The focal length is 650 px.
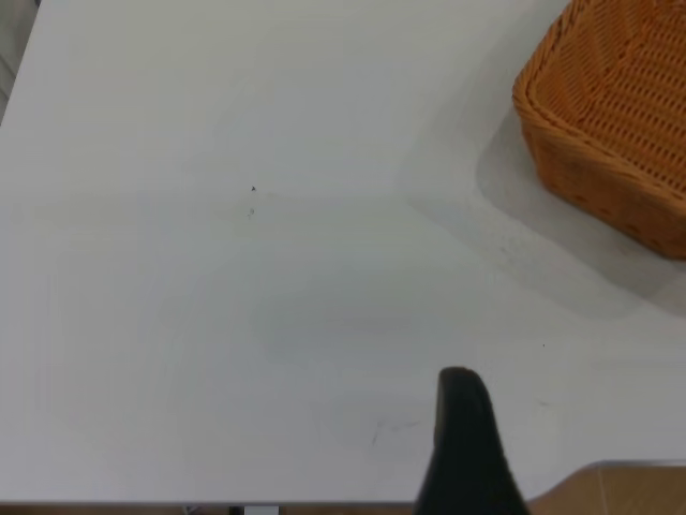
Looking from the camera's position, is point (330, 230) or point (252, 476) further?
point (330, 230)

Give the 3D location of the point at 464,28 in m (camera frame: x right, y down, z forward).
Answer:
(0.101, -0.211, 0.587)

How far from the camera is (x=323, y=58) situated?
57.3 centimetres

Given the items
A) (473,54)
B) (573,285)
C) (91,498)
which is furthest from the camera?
(473,54)

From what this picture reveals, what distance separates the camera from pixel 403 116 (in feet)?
1.780

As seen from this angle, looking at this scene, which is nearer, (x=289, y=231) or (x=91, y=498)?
(x=91, y=498)

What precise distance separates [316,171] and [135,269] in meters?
0.156

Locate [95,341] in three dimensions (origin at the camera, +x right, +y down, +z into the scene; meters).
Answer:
(-0.175, 0.053, 0.456)

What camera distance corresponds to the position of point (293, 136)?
21.05 inches

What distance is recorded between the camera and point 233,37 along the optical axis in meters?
0.586

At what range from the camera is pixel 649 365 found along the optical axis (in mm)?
441

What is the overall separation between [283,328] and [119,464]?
13.4 centimetres

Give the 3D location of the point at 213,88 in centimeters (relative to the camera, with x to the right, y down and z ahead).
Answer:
(-11.5, -15.0, 55.9)

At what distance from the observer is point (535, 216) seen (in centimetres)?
49.6

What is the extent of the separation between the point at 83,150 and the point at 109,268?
0.372ft

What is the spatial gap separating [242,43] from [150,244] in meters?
0.209

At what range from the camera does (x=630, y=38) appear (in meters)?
0.541

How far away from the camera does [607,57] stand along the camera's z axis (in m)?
0.527

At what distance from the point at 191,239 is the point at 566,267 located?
276 mm

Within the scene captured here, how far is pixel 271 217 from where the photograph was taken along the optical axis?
0.500 meters

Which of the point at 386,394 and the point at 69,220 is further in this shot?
the point at 69,220

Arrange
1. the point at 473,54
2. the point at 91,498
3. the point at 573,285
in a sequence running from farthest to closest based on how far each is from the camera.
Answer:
the point at 473,54
the point at 573,285
the point at 91,498

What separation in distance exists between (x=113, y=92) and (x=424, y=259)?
301 millimetres
